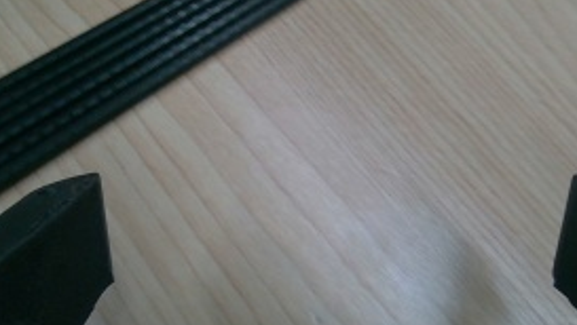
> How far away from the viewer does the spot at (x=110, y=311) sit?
Approximately 11.6 centimetres.
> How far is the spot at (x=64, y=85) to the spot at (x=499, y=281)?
Approximately 13.5 centimetres.
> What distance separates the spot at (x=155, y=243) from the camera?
Approximately 12.3 centimetres.
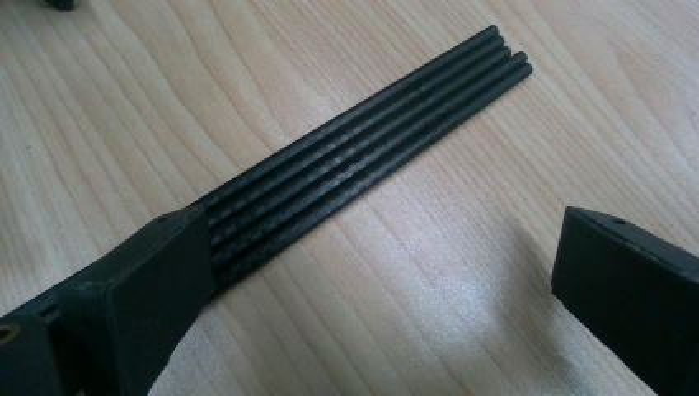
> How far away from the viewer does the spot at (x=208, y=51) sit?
Approximately 12.7 centimetres.
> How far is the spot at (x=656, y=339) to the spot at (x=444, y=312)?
Approximately 4.6 centimetres.
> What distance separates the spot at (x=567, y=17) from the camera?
Approximately 13.0 centimetres.
